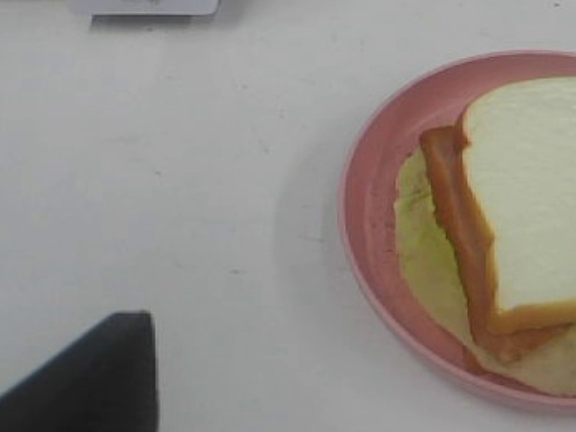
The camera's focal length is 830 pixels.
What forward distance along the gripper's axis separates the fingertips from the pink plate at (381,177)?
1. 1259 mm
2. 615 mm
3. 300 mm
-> 3.
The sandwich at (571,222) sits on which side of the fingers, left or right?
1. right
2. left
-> 1.
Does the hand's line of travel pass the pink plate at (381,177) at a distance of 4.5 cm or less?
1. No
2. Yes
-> 1.
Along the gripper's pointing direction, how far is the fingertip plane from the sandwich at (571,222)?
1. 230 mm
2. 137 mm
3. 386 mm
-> 1.
